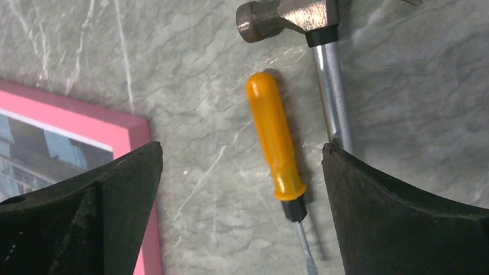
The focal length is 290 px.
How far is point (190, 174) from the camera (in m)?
0.220
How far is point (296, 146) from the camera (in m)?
0.173
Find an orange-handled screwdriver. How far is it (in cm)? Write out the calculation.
Position in the image: (262, 91)
Opposite edges: (272, 177), (297, 170)
Span in pixels = sqrt((297 - 272)**2 + (177 - 170)**2) = 26 px
True span ~ 1.5 cm
Depth = focal length * true span / span in pixels = 290 * 1.5 / 26 = 16.7 cm
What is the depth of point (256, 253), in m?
0.214
